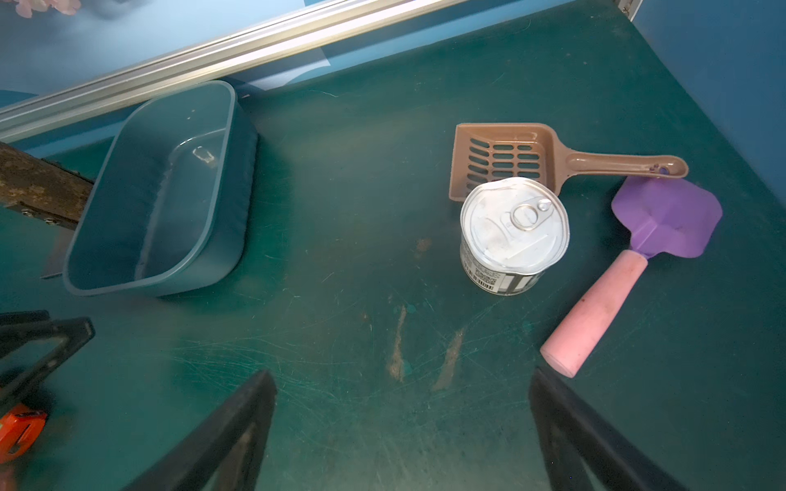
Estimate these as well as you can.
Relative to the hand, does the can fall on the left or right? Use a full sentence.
From the hand's current position, the can is to the right.
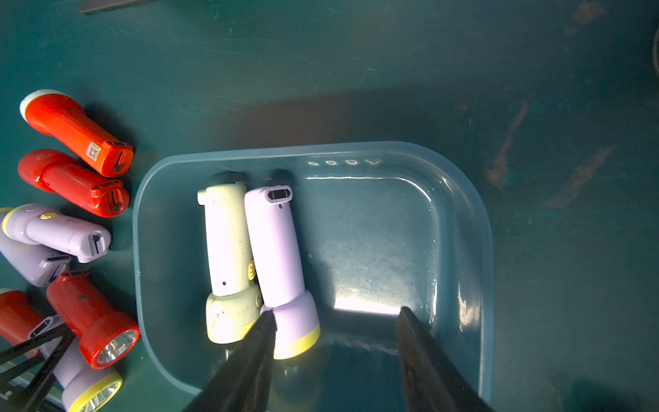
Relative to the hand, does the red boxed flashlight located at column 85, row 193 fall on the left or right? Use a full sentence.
From the hand's current position, the red boxed flashlight located at column 85, row 193 is to the left.
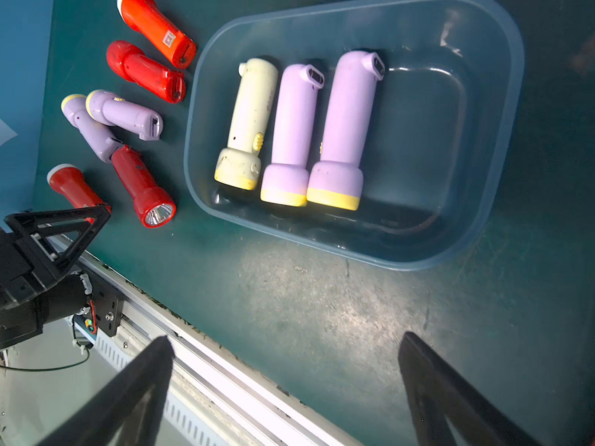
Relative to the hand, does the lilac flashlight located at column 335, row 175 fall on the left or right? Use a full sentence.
From the hand's current position, the lilac flashlight located at column 335, row 175 is to the right.
